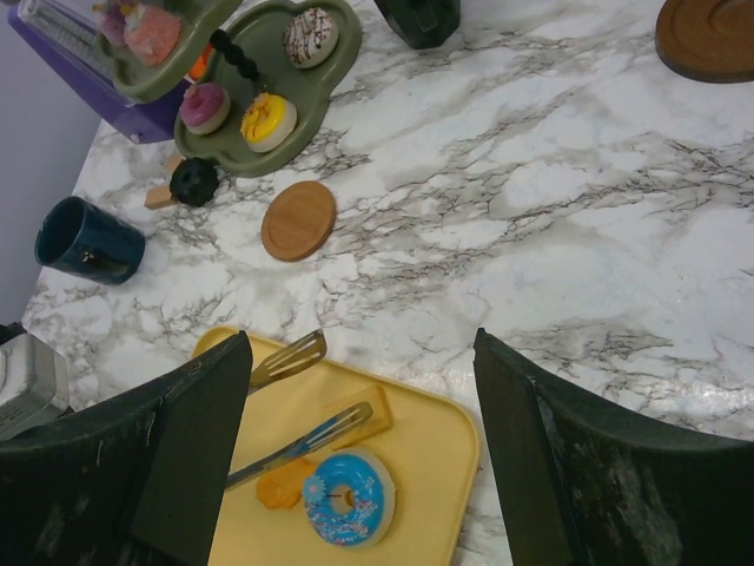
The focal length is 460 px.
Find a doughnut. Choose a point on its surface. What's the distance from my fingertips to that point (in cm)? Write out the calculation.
Where the fingertips would meet: at (361, 346), depth ≈ 14.9 cm
Doughnut: at (349, 494), depth ≈ 33.6 cm
Forward = object depth - fingertip depth = 33.6 - 14.9 = 18.7 cm
Right of the fingertips ≈ -1.7 cm
Down from the fingertips ≈ 13.3 cm
Distance = sqrt(forward^2 + right^2 + down^2) = sqrt(18.7^2 + (-1.7)^2 + 13.3^2) = 23.0 cm
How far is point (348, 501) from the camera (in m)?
0.334
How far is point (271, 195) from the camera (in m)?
0.518
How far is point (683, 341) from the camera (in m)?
0.296
